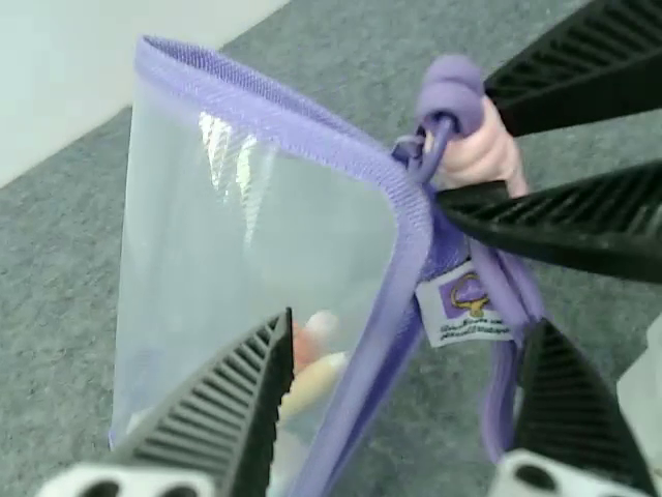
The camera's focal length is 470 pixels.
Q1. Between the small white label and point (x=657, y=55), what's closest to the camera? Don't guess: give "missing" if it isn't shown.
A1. That's point (x=657, y=55).

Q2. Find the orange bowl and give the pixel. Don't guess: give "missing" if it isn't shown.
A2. missing

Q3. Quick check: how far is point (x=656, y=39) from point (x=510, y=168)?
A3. 3.5 centimetres or so.

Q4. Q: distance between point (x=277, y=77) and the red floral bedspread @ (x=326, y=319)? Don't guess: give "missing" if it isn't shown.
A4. missing

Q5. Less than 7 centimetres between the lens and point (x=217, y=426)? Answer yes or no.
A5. no

